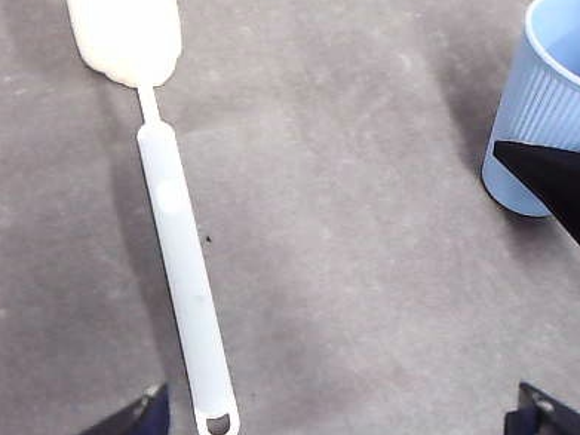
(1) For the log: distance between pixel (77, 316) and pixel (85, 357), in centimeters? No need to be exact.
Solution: Best guess: 2 centimeters.
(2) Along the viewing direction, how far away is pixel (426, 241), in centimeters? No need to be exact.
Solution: It's about 39 centimeters away.
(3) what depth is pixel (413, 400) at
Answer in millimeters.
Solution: Maybe 340 millimeters.
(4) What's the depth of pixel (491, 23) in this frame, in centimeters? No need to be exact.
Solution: The depth is 49 centimeters.
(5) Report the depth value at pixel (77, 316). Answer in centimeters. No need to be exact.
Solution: Pixel (77, 316) sits about 32 centimeters away.
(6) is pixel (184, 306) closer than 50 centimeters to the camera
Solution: Yes
